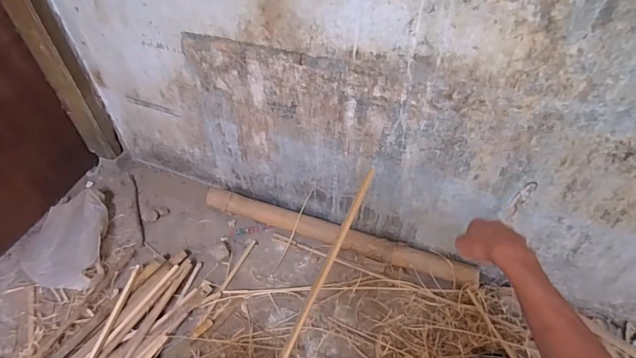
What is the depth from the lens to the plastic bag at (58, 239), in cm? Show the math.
Edge pixels: (85, 188), (52, 287)
Actual size across the line of sight ~ 31.3 cm
Size in pixels = sqrt((85 - 52)**2 + (287 - 188)**2) = 104 px
Focal length ~ 390 px
Distance = focal length * actual size / size in pixels = 390 * 31.3 / 104 = 117.4 cm
